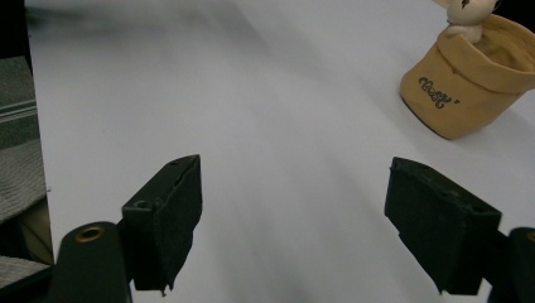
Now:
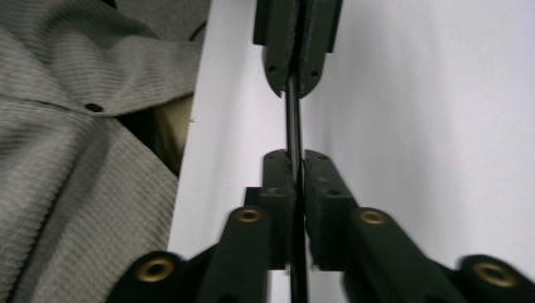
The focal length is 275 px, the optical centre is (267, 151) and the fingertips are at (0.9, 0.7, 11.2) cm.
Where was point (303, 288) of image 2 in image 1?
[173, 218]
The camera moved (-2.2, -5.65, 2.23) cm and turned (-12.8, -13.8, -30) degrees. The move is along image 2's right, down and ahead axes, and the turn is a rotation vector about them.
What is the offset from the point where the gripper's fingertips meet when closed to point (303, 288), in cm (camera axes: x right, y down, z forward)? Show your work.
In image 1: (173, 218)
Lens distortion: small
With the camera's turn undone = (173, 218) rotated by (12.8, 13.8, 30) degrees = (237, 120)
Disparity in y = 120 - 288 = -168 px
Pixels from centre = 120 - 151 = -31 px
Depth = (focal length * move down - pixels from centre * move ahead) / disparity = (275 * (-5.65) - (-31) * 2.23) / (-168) = (-1553.75 - (-69.13)) / (-168) = -1484.62 / (-168) = 8.8 cm
Right of the camera = (x - centre x) * depth / focal length = (303 - 267) * 8.8 / 275 = 1.2 cm
Down from the camera = (y - centre y) * depth / focal length = (288 - 151) * 8.8 / 275 = 4.4 cm
Offset = (right, down, depth) - fingertips = (1.2, 4.4, 8.8) - (0.9, 0.7, 11.2) = (0.3, 3.7, -2.4) cm
Between the fingers? no
